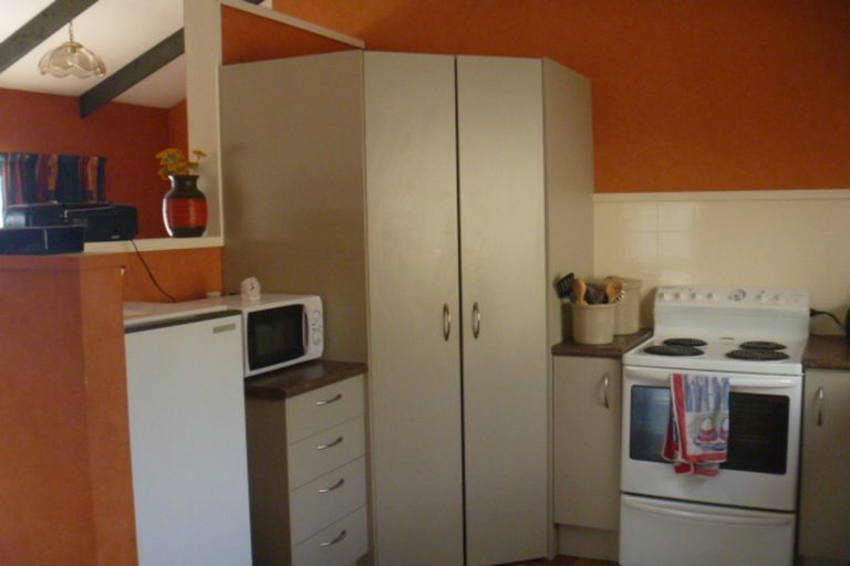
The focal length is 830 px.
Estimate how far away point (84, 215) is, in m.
2.72
